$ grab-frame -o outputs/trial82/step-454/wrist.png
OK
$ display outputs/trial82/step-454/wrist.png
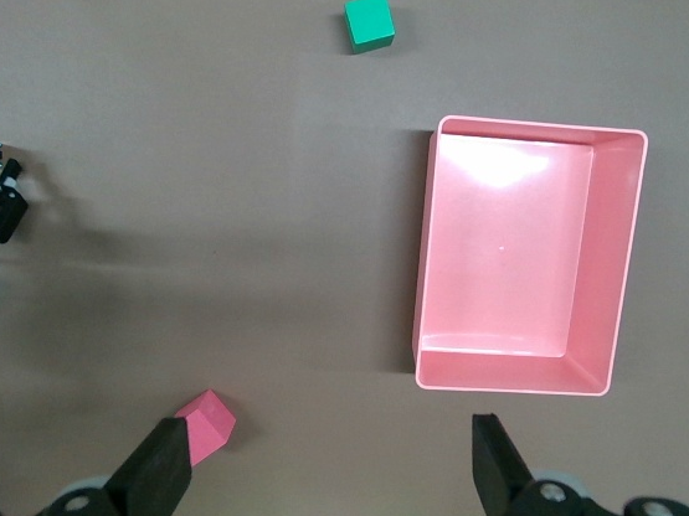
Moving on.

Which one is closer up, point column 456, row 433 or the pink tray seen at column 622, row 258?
pink tray seen at column 622, row 258

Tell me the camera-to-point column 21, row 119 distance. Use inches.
24.4

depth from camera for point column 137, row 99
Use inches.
24.2

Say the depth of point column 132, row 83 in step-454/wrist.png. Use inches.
24.1

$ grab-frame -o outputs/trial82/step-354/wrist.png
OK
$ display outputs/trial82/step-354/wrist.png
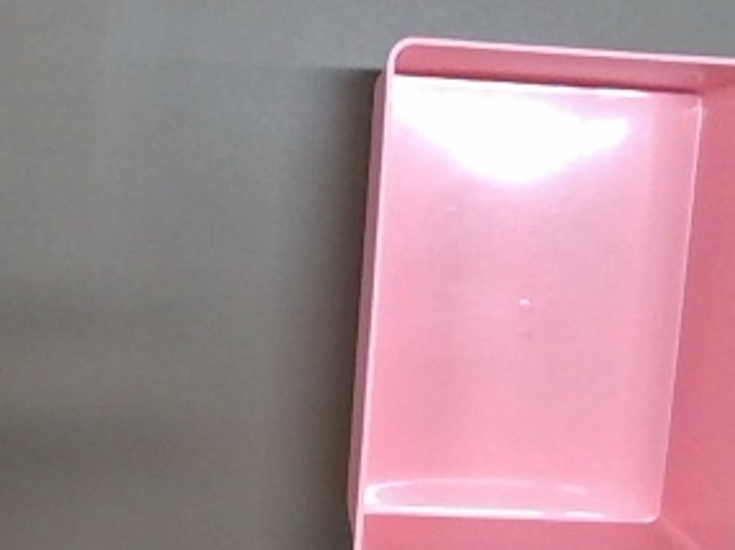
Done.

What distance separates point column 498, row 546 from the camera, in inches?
26.2

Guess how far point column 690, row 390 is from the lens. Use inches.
27.4

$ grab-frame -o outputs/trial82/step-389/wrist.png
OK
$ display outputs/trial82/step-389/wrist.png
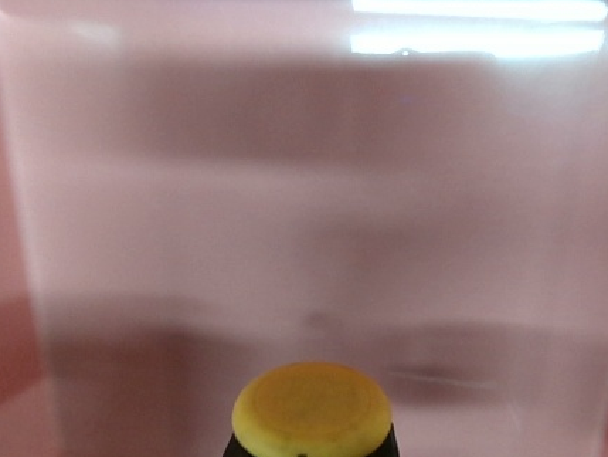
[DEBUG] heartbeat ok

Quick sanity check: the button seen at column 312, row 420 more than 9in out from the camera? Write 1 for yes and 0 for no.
0

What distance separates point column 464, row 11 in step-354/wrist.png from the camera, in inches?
25.8

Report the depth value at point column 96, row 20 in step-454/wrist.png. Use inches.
23.5

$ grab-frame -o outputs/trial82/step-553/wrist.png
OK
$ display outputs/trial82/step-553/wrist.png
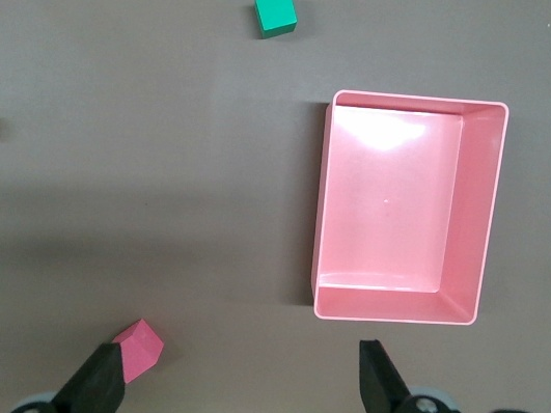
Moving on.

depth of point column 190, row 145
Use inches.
24.7

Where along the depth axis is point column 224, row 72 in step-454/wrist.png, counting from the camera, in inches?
23.9

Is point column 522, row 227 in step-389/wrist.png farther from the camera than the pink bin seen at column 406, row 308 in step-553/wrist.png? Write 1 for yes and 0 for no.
0

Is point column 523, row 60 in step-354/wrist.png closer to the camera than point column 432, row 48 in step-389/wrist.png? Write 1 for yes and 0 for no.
0

